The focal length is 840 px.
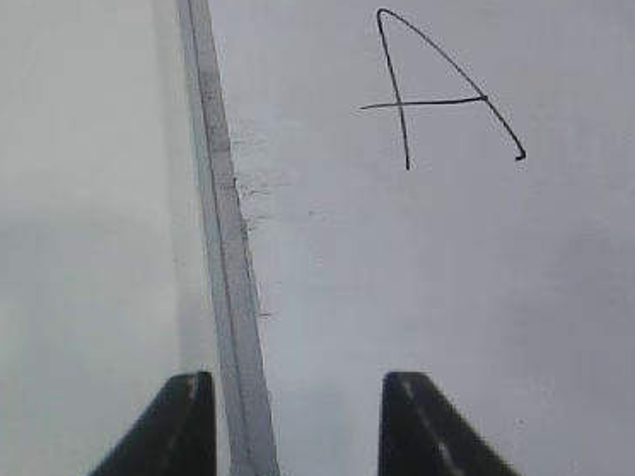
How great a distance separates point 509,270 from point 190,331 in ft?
0.469

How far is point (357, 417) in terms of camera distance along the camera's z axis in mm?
332

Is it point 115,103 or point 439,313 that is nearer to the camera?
point 439,313

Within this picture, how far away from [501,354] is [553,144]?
0.418 ft

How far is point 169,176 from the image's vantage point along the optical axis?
1.343 feet

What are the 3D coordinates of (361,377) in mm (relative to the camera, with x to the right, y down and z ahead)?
(17, 57, 342)

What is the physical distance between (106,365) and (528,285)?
0.184m

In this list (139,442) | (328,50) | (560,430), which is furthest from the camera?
(328,50)

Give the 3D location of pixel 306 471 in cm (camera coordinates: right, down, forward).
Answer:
(-0.4, 8.7, 31.8)

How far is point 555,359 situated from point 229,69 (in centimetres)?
22.7

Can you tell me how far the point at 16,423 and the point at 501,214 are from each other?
0.758 ft

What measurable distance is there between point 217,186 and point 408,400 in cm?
30.6

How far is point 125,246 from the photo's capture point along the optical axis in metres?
0.383

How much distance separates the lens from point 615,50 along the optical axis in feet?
1.539

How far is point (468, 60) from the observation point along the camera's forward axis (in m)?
0.461

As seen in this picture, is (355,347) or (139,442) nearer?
(139,442)

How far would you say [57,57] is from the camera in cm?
46.1

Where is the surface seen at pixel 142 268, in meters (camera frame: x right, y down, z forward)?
(-0.079, 0.014, 0.376)

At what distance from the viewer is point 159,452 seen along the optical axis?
3.63 inches

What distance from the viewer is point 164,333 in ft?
1.169

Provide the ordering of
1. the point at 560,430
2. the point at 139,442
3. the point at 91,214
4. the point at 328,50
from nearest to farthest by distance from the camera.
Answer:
the point at 139,442 < the point at 560,430 < the point at 91,214 < the point at 328,50

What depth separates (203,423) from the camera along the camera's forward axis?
0.105 metres
